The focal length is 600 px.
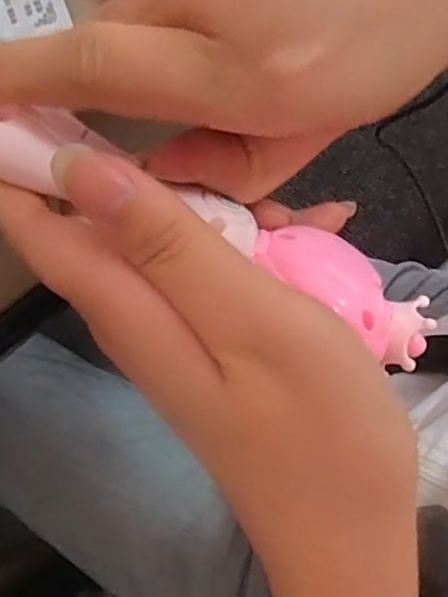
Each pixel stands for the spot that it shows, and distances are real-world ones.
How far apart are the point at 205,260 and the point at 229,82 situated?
0.117ft

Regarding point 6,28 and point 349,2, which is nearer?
point 349,2

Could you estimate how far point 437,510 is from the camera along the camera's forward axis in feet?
0.715

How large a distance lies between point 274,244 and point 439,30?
0.061 m

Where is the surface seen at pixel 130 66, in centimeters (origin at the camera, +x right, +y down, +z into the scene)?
(-1.9, -4.7, 12.2)

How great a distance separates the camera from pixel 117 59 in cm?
12.2

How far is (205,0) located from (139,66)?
0.018m

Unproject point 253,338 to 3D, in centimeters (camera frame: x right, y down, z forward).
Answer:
(0.6, 0.8, 11.8)

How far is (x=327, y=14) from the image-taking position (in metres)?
0.117

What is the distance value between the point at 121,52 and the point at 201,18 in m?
0.018

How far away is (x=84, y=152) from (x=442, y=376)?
0.922 ft

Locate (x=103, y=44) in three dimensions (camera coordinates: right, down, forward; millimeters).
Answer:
(-25, -52, 122)

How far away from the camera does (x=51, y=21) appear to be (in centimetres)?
29.7

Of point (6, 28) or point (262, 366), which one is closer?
point (262, 366)

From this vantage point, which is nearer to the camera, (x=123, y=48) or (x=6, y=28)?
(x=123, y=48)

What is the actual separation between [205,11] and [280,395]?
0.249ft

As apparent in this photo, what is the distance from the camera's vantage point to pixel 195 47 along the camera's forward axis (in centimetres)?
11.9

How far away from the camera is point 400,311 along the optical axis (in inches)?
6.54

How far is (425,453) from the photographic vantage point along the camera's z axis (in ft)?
0.819

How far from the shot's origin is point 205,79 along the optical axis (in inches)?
4.74

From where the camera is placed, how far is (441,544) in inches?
8.32
